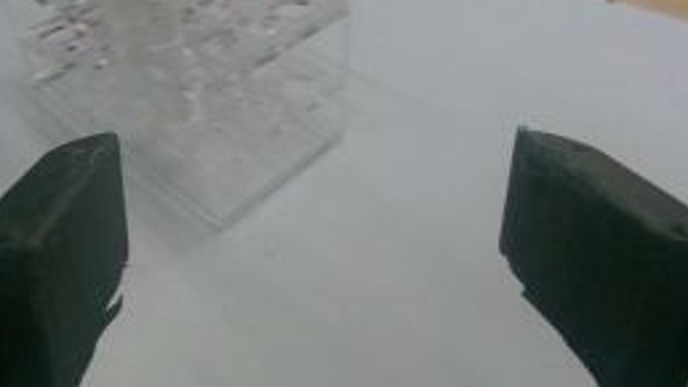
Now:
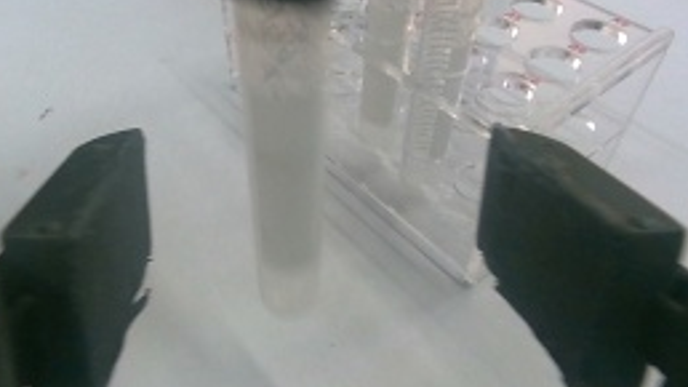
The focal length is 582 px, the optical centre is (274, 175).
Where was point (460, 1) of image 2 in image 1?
out of view
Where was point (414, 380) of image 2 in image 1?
[166, 308]
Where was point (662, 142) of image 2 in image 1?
[402, 99]
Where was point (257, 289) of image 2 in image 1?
hidden
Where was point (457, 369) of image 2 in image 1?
[203, 295]
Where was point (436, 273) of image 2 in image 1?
[196, 222]
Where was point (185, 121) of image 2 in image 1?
out of view
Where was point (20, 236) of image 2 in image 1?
on the gripper
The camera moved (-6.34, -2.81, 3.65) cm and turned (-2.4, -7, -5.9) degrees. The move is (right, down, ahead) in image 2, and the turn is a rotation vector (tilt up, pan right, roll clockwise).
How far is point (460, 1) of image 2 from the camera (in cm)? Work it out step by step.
Same point in image 1: out of view, so can't triangulate
Depth: about 16.0 cm
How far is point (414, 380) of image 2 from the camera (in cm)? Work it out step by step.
Same point in image 1: (166, 308)
Lens distortion: small
Without the rotation = (166, 308) rotated by (2.4, 7, 5.9) degrees = (227, 273)
Shift in x = 227 - 414 = -187 px
Pixels from centre = 227 - 274 = -47 px
Depth = (focal length * move right - pixels from centre * move ahead) / shift = (582 * (-6.34) - (-47) * 3.65) / (-187) = (-3689.88 - (-171.55)) / (-187) = -3518.33 / (-187) = 18.8 cm
